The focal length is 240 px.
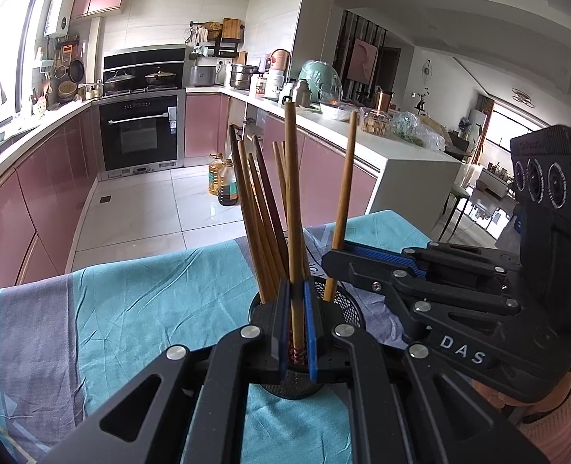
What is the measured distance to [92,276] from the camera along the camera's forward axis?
0.807 ft

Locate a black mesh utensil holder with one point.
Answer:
(350, 307)

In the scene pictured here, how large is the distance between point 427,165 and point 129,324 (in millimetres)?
908

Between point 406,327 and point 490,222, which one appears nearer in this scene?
point 406,327

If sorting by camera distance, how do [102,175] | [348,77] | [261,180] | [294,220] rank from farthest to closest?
[348,77], [102,175], [261,180], [294,220]

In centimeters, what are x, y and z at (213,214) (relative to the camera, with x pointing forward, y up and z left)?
(168.3, 12.3, 51.6)

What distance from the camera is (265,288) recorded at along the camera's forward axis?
17.3 cm

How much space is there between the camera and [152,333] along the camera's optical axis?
226mm

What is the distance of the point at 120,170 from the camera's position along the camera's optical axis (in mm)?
1873

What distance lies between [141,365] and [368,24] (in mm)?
4270

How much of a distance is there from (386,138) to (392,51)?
3.765 m

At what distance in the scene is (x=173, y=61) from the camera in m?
1.779

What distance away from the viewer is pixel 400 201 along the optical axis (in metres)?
0.755

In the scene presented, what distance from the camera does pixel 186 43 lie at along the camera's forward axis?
5.915 ft

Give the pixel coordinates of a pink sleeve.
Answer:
[559,420]

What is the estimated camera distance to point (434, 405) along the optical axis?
42 mm

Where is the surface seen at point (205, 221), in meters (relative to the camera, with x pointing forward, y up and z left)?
(1.607, 0.069, 0.555)

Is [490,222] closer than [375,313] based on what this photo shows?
No

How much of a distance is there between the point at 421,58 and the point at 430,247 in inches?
199.03

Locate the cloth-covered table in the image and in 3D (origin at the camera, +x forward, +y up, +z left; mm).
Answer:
(116, 310), at (232, -99, 208)
